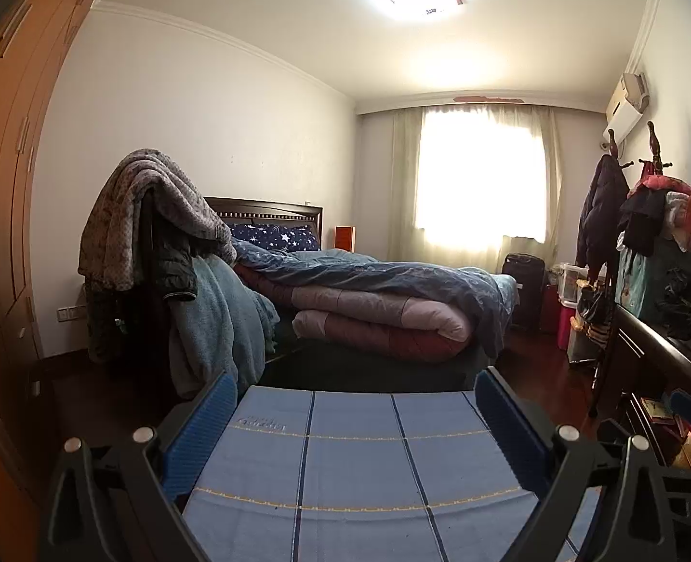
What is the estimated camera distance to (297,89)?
270.1 cm

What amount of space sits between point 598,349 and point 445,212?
7.392 feet

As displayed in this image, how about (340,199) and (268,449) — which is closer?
(268,449)

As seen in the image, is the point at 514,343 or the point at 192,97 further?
the point at 514,343

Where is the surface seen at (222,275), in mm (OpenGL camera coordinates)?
(-353, 16, -798)

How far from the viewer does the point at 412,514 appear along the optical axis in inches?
11.16

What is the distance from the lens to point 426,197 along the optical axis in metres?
3.333

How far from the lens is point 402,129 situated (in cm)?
337.9

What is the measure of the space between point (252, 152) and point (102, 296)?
2046 mm

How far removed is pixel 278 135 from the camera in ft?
8.700

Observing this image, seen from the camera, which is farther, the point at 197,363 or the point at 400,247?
the point at 400,247

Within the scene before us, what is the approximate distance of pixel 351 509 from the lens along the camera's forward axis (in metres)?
0.297

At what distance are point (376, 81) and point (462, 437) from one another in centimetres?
357.6

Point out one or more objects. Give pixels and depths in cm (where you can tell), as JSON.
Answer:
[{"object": "wardrobe", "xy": [5, 208]}, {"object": "blue checked cloth", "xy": [356, 473], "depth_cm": 36.8}]

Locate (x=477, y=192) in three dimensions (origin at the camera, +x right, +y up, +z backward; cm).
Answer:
(147.6, 100.5, -299.0)

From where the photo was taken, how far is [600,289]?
1.421 meters

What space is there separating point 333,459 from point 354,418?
4.83 inches

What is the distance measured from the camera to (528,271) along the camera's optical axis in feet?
8.204
